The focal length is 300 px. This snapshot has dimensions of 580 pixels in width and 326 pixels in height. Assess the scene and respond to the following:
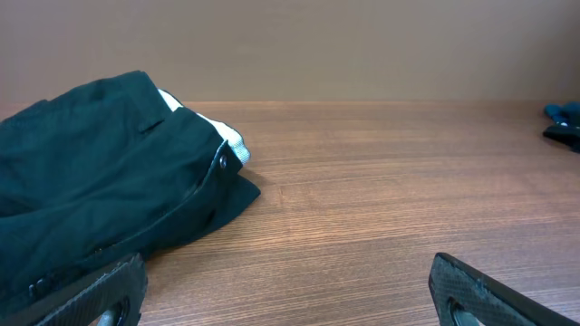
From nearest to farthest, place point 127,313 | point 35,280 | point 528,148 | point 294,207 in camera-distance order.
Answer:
point 127,313, point 35,280, point 294,207, point 528,148

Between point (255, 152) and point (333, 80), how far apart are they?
269 mm

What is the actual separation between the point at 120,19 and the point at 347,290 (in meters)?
0.533

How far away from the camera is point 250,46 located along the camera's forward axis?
545 mm

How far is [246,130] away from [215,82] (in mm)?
142

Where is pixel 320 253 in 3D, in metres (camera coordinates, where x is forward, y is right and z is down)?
(0.304, 0.031, 0.092)

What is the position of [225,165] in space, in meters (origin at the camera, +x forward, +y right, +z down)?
(0.312, -0.069, 0.001)

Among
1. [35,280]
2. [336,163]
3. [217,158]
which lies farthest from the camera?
[336,163]

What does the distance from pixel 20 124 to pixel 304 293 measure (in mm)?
342

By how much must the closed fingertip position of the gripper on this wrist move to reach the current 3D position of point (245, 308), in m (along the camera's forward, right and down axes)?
(0.155, -0.038, 0.090)

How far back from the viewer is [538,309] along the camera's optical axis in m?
0.061

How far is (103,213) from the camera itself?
22.2cm

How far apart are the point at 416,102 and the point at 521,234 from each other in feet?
1.268

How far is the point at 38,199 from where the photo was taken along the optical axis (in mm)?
258

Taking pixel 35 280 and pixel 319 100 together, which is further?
pixel 319 100

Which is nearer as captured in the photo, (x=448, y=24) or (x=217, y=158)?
(x=217, y=158)

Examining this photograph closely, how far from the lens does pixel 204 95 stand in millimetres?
582

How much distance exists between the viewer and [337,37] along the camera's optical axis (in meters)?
0.564

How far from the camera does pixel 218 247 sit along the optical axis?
30.1 centimetres

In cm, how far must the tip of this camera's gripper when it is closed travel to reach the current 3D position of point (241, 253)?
21.5

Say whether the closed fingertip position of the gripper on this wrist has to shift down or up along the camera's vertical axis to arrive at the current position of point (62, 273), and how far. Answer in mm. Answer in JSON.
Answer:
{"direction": "down", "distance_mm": 41}

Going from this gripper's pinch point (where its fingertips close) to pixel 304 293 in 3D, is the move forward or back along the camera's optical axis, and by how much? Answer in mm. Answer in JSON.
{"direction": "forward", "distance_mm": 171}

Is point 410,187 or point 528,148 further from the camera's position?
point 528,148

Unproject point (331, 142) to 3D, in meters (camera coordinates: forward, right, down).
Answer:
(0.492, 0.068, -0.036)

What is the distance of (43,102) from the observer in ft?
1.132

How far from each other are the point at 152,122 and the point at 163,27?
0.260 metres

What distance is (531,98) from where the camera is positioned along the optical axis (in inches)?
28.80
